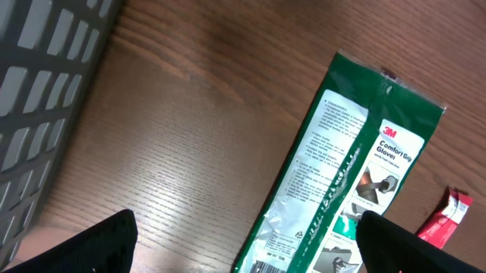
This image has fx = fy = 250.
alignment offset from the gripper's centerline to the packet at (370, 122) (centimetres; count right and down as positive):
[+13.0, +2.6]
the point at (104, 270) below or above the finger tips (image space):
below
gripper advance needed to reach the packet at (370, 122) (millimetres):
165
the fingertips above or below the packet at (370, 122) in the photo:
below
